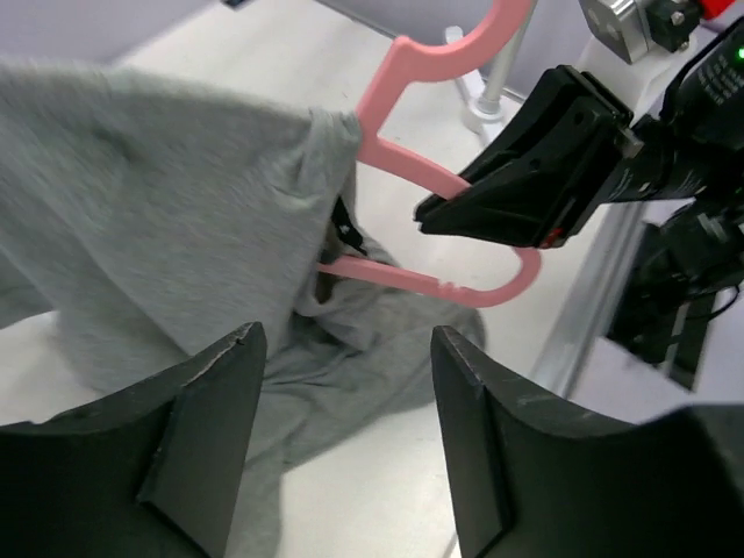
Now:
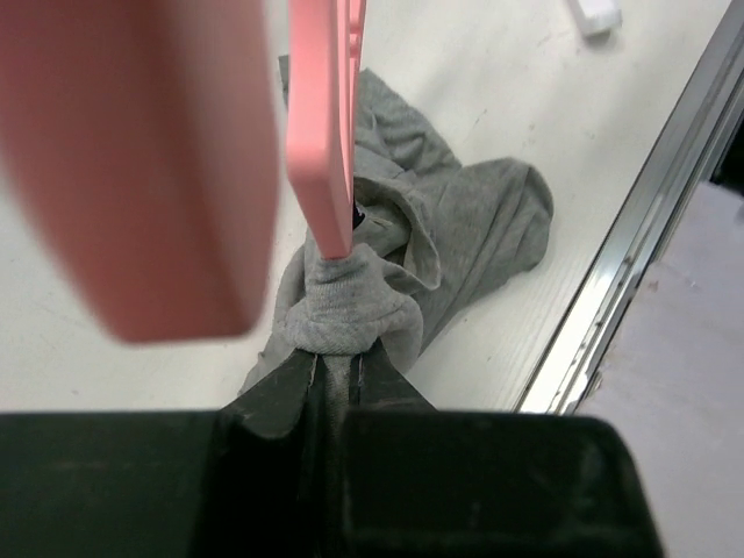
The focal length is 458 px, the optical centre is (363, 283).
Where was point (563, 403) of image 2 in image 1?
hidden
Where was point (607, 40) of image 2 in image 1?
hidden
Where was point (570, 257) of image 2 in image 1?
hidden
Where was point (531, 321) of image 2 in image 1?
hidden
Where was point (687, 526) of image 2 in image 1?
out of view
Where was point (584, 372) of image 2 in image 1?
hidden
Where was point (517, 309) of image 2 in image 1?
hidden
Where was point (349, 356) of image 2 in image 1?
on the gripper
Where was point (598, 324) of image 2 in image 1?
hidden
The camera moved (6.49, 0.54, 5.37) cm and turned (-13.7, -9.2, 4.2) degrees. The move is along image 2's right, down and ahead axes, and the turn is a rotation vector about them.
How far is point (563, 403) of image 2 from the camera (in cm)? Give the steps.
Same point in image 1: hidden, so can't triangulate
Depth by eye: about 37.6 cm
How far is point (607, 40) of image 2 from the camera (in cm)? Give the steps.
Same point in image 1: hidden, so can't triangulate
Depth by eye: about 46.2 cm
